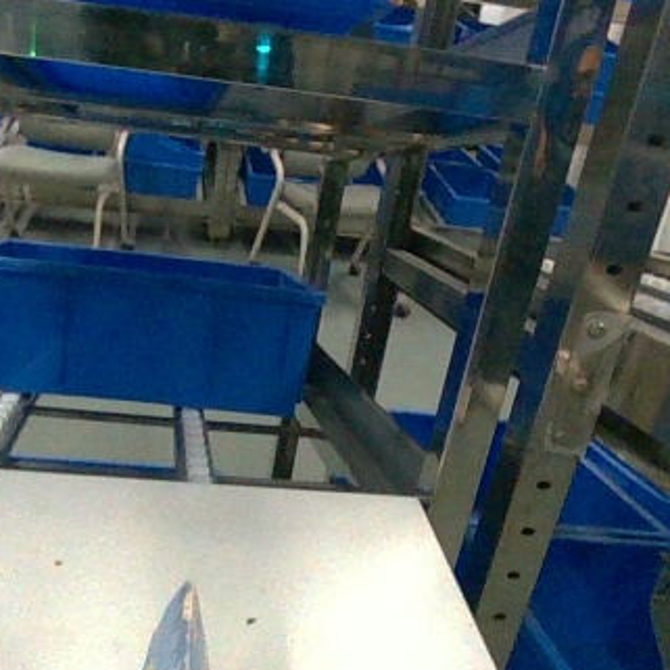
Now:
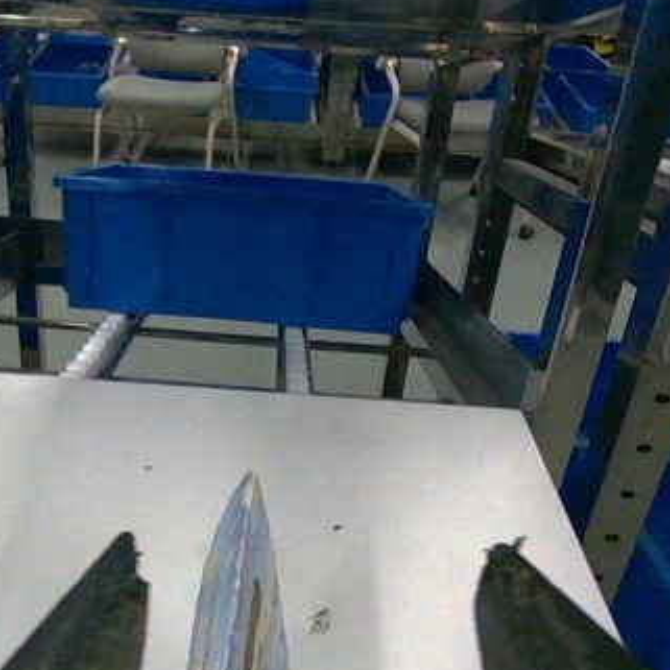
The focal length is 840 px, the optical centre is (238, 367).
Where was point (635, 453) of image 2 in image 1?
[520, 536]
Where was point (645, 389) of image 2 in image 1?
[529, 475]
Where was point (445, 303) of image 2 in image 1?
[335, 385]
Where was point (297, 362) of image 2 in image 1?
[196, 445]
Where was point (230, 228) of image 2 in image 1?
[129, 310]
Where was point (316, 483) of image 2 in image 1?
[227, 575]
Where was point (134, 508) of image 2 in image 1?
[48, 606]
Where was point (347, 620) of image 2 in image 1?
out of view
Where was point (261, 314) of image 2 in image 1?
[158, 395]
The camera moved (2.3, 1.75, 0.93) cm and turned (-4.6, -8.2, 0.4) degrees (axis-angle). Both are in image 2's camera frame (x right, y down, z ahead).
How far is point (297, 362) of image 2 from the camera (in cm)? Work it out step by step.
In image 1: (196, 445)
Lens distortion: small
Corrected for the turn = (196, 445) rotated by (4.6, 8.2, -0.4) degrees = (317, 377)
Parallax in x = 317 − 297 = 20 px
Pixels from centre = 317 − 238 = 79 px
Depth = (focal length × move right − pixels from centre × move ahead) / parallax = (840 × 2.3 − 79 × 0.93) / 20 = (1932 − 73.47) / 20 = 1858.53 / 20 = 92.9 cm
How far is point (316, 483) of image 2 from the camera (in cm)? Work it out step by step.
In image 1: (227, 575)
Lens distortion: small
Corrected for the turn = (227, 575) rotated by (4.6, 8.2, -0.4) degrees = (348, 506)
Parallax in x = 348 − 316 = 32 px
Pixels from centre = 348 − 238 = 110 px
Depth = (focal length × move right − pixels from centre × move ahead) / parallax = (840 × 2.3 − 110 × 0.93) / 32 = (1932 − 102.3) / 32 = 1829.7 / 32 = 57.2 cm
